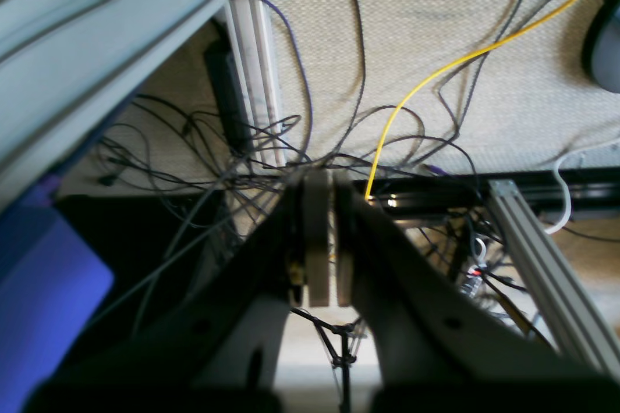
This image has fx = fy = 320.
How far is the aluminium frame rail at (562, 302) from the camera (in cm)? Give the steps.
True span: about 8.4 cm
Opposite edges: (542, 316), (583, 289)
Span in pixels = sqrt((583 - 542)^2 + (316 - 289)^2) = 49 px
Depth = focal length * true span / span in pixels = 320 * 8.4 / 49 = 54.9 cm
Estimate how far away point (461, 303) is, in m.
0.062
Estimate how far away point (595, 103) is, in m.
0.632
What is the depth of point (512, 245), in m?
0.660
